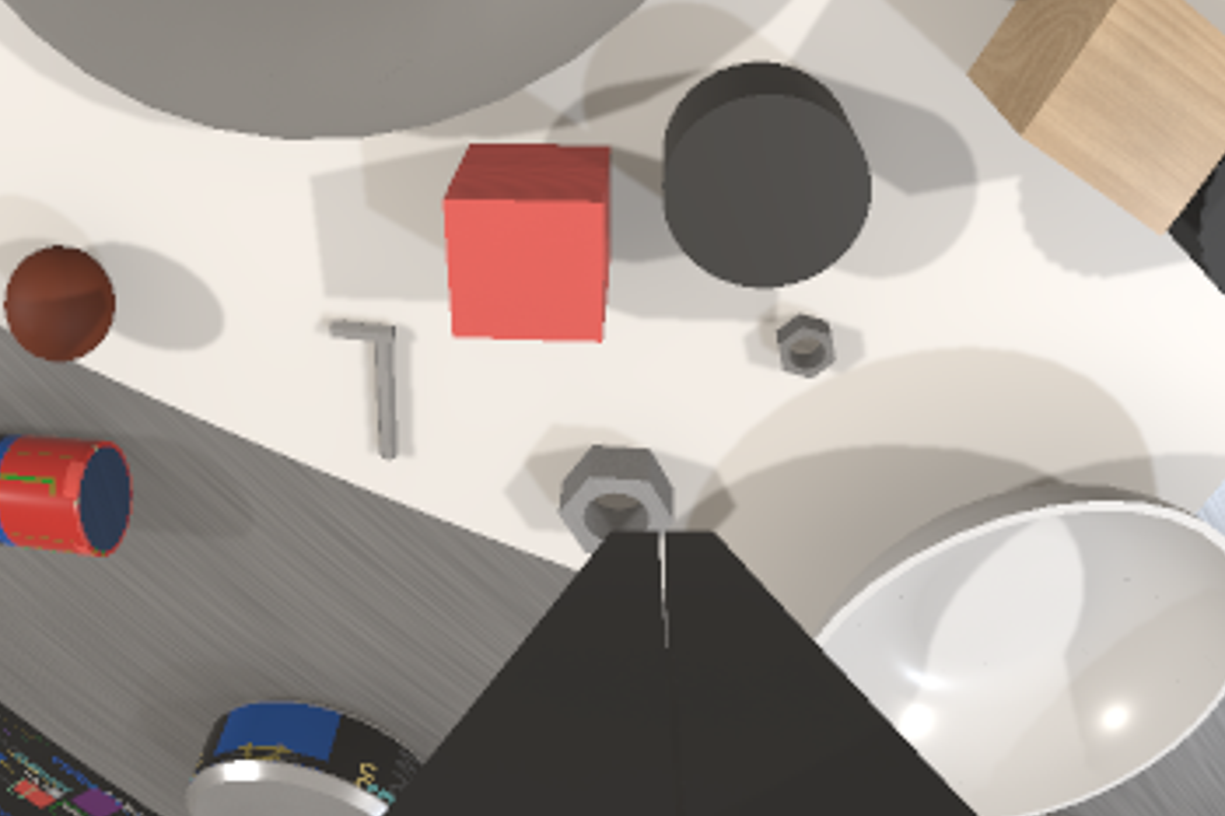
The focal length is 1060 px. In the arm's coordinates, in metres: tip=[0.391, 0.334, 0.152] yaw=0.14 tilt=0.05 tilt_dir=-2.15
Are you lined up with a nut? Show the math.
Nut: at (817, 355)
Going straight down, the gripper lands at: (664, 199)
Offset right in the picture ≈ 0.039 m
Offset up in the picture ≈ -0.048 m
Picture right, in the arm's axes = (cos(yaw), sin(yaw)) = (cos(0.14), sin(0.14)) = (0.990, 0.140)
Picture up, in the arm's axes = (-sin(yaw), cos(yaw)) = (-0.140, 0.990)
Move = offset right · picture right + offset up · picture up = 0.039 · (0.990, 0.140) + (-0.048) · (-0.140, 0.990) = (0.045, -0.042) m
Target = tip + move = (0.391, 0.334) + (0.045, -0.042) = (0.436, 0.292) m
Distance to move = √(0.045² + (-0.042)²) = 0.062 m
Lined up (within 0.02 m)? 0.062 ≥ 0.02, so no
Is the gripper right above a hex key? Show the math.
Hex key: at (383, 376)
Going straight down, the gripper lands at: (664, 199)
Offset right in the picture ≈ -0.068 m
Offset up in the picture ≈ -0.057 m
Picture right, in the arm's axes = (cos(yaw), sin(yaw)) = (cos(0.14), sin(0.14)) = (0.990, 0.140)
Picture up, in the arm's axes = (-sin(yaw), cos(yaw)) = (-0.140, 0.990)
Move = offset right · picture right + offset up · picture up = -0.068 · (0.990, 0.140) + (-0.057) · (-0.140, 0.990) = (-0.059, -0.066) m
Target = tip + move = (0.391, 0.334) + (-0.059, -0.066) = (0.332, 0.268) m
Distance to move = √((-0.059)² + (-0.066)²) = 0.089 m
Lined up (within 0.02 m)? 0.089 ≥ 0.02, so no
